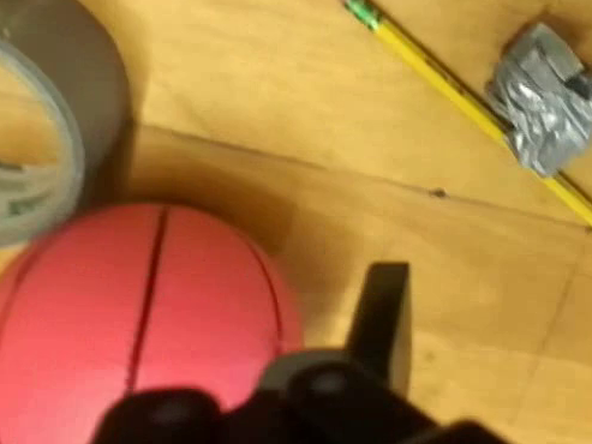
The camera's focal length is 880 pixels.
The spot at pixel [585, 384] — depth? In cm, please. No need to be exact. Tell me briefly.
Approximately 41 cm.
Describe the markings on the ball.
dark curved lines
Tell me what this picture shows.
A reddish-pink ball, a roll of grey tape, a yellow pencil and a crumpled silver lump are on a wooden surface, with dark gripper parts at the bottom edge.
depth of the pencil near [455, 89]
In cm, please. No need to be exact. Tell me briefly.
33 cm.
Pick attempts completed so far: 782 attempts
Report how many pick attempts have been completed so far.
782 pick attempts have been completed so far.
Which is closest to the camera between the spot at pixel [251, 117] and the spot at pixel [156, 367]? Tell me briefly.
That would be the spot at pixel [156, 367].
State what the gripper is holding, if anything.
The gripper doesn't appear to be holding anything.
